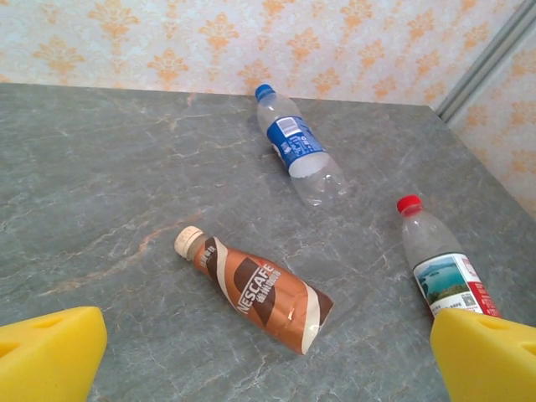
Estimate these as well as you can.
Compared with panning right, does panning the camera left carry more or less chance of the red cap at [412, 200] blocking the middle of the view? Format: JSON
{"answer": "less"}
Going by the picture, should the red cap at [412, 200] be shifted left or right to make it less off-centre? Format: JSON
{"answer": "left"}
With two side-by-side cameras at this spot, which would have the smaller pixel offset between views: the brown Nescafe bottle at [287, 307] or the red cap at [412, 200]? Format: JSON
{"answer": "the red cap"}
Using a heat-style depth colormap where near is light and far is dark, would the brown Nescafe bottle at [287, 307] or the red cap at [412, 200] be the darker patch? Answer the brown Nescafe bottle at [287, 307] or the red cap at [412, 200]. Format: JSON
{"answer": "the red cap"}
